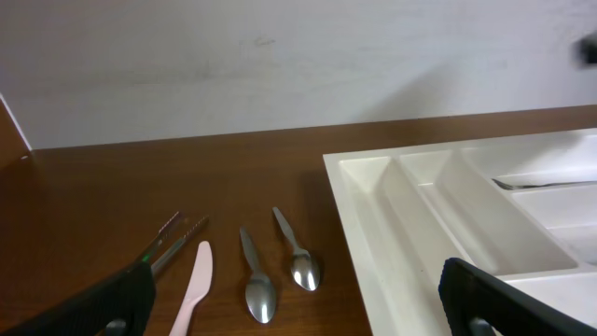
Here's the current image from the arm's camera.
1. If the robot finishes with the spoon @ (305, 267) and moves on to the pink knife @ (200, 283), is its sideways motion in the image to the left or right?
left
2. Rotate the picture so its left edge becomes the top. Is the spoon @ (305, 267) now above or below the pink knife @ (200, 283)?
below
